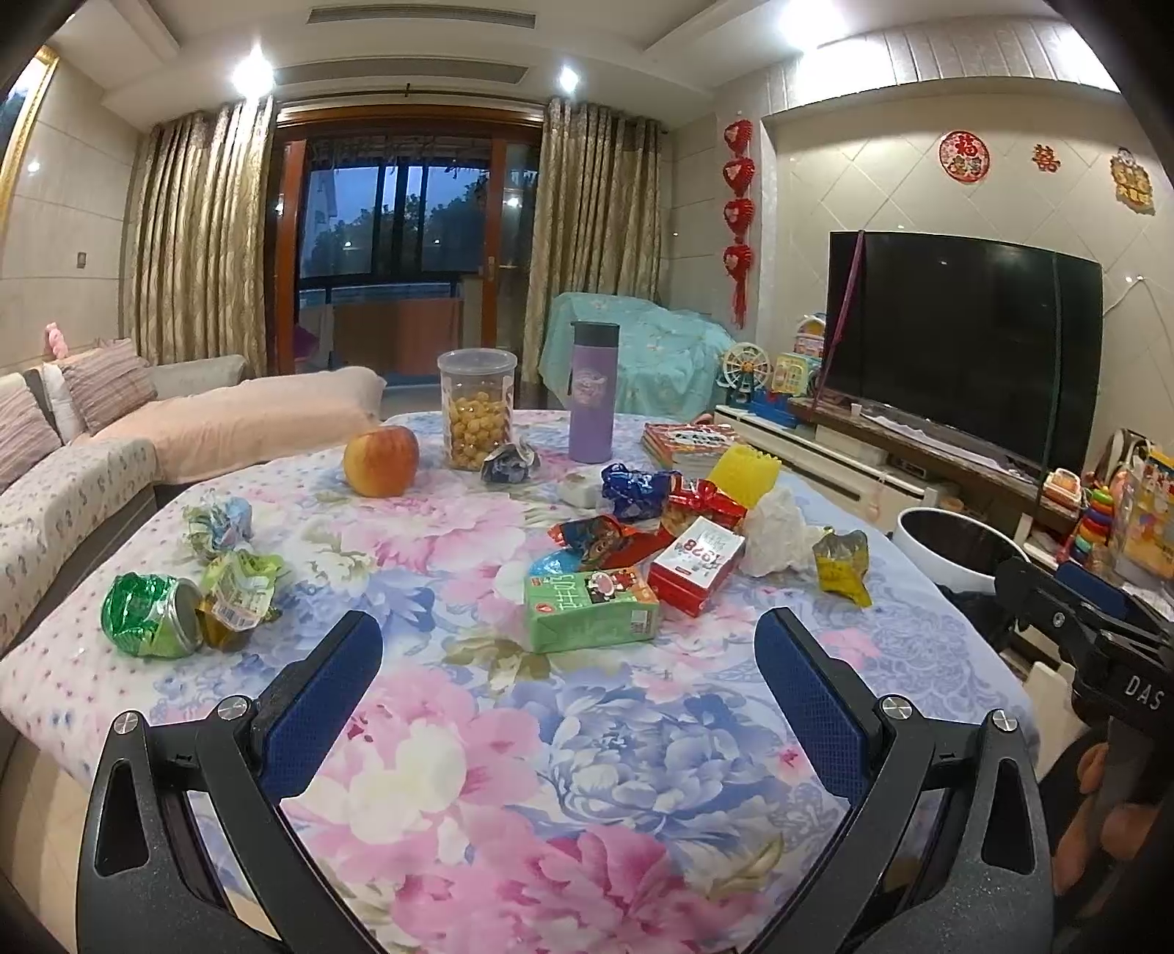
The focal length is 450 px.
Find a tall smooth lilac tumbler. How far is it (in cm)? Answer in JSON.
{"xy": [596, 339], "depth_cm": 58.0}
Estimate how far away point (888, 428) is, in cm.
131.4
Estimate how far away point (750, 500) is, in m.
0.44
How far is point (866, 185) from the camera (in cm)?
135.3
